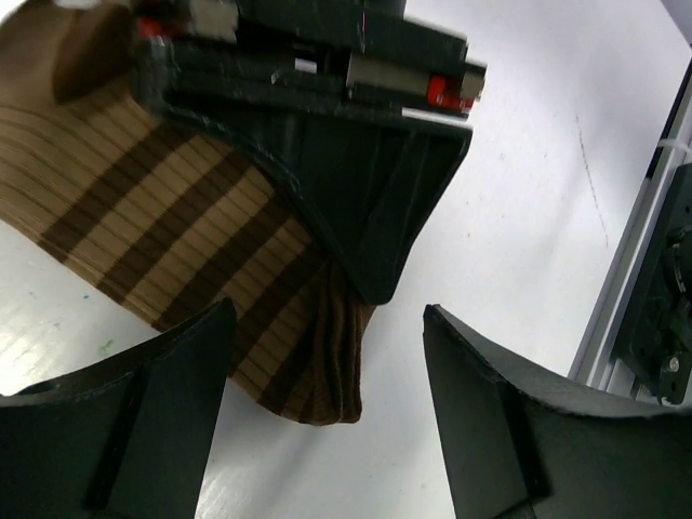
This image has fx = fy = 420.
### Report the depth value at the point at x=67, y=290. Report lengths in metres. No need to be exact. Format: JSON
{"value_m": 0.15}

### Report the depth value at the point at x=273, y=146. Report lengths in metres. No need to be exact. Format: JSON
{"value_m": 0.12}

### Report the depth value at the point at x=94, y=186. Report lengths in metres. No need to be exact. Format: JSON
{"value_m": 0.16}

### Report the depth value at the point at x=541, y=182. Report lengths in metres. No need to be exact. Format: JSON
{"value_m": 0.28}

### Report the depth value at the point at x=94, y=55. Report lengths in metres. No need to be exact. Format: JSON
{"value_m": 0.15}

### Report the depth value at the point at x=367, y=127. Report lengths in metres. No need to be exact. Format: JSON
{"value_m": 0.13}

